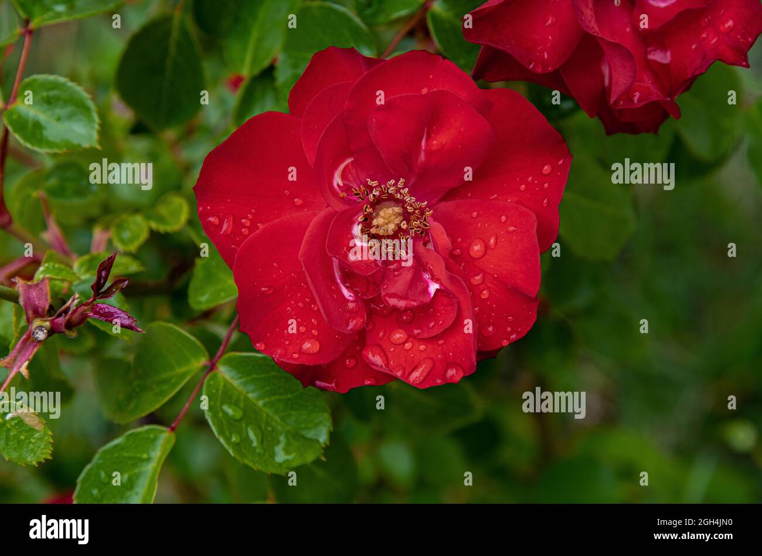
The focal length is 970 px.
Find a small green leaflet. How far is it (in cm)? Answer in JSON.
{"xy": [162, 73], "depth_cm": 26.1}
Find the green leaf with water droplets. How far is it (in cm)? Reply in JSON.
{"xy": [266, 414], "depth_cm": 22.2}
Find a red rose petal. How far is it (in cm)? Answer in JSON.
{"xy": [521, 163], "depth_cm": 20.3}
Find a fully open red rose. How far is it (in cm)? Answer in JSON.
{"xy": [389, 195], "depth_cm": 21.8}
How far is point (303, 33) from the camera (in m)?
0.228
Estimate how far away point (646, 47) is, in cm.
20.7
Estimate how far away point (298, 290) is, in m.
0.204
